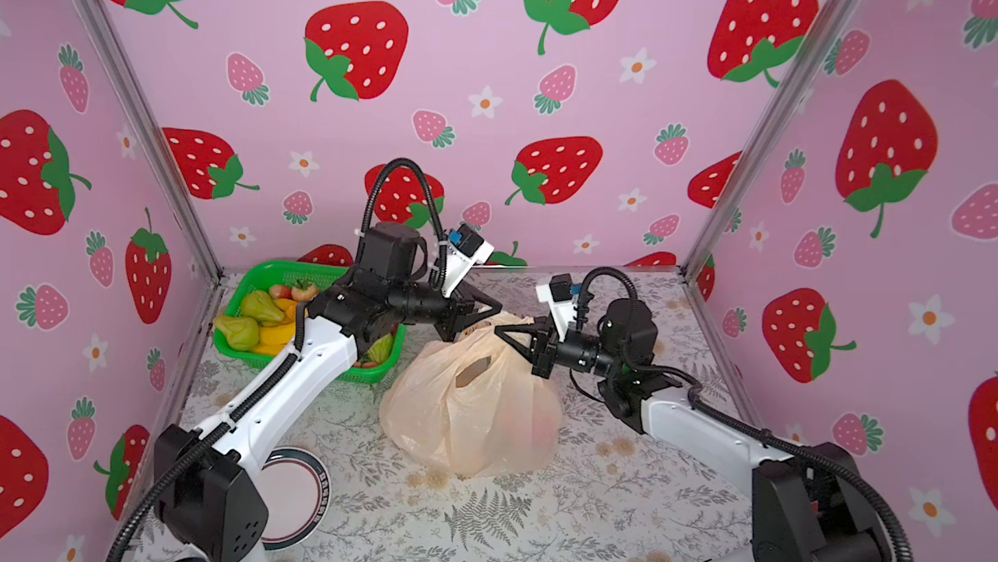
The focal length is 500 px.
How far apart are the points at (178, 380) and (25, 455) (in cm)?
41.3
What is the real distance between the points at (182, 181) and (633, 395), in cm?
97.6
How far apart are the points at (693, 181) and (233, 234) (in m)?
1.052
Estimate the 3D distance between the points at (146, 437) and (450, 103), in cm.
88.0
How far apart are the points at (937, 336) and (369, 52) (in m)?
0.952
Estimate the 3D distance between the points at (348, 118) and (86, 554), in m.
0.877
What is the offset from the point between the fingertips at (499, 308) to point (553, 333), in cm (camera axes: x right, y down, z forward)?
7.9, 3.7, -0.2
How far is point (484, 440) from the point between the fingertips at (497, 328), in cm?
18.5
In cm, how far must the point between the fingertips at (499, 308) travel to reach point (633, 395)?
21.6
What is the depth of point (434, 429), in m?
0.822
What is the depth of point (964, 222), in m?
0.628
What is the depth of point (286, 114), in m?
0.980
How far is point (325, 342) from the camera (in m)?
0.539
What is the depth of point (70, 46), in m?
0.780
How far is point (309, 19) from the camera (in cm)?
84.9
